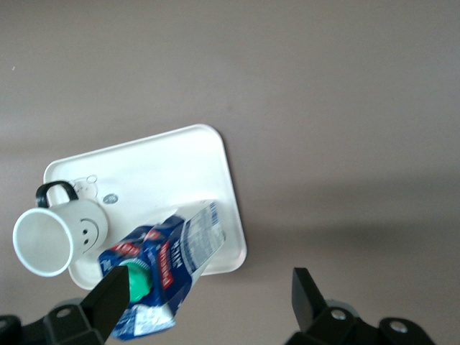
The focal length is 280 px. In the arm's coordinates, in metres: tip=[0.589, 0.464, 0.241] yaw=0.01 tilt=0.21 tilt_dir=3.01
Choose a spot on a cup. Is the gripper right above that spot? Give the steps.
Cup: at (54, 238)
Where the gripper would land: (257, 200)
Error right in the picture ≈ -0.318 m
Error up in the picture ≈ -0.062 m
Picture right, in the arm's axes = (cos(yaw), sin(yaw)) = (cos(0.01), sin(0.01)) = (1.000, 0.010)
Picture up, in the arm's axes = (-sin(yaw), cos(yaw)) = (-0.010, 1.000)
Move = error right × picture right + error up × picture up = -0.318 × (1.000, 0.010) + (-0.062) × (-0.010, 1.000) = (-0.317, -0.065) m
Target = tip + move = (0.589, 0.464) + (-0.317, -0.065) = (0.272, 0.399) m
Distance to move = √((-0.317)² + (-0.065)²) = 0.324 m
Lined up (within 0.02 m)? 0.324 ≥ 0.02, so no
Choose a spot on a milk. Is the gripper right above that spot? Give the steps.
Milk: at (169, 266)
Where the gripper would land: (257, 200)
Error right in the picture ≈ -0.066 m
Error up in the picture ≈ -0.035 m
Picture right, in the arm's axes = (cos(yaw), sin(yaw)) = (cos(0.01), sin(0.01)) = (1.000, 0.010)
Picture up, in the arm's axes = (-sin(yaw), cos(yaw)) = (-0.010, 1.000)
Move = error right × picture right + error up × picture up = -0.066 × (1.000, 0.010) + (-0.035) × (-0.010, 1.000) = (-0.066, -0.036) m
Target = tip + move = (0.589, 0.464) + (-0.066, -0.036) = (0.523, 0.428) m
Distance to move = √((-0.066)² + (-0.036)²) = 0.075 m
Lined up (within 0.02 m)? 0.075 ≥ 0.02, so no
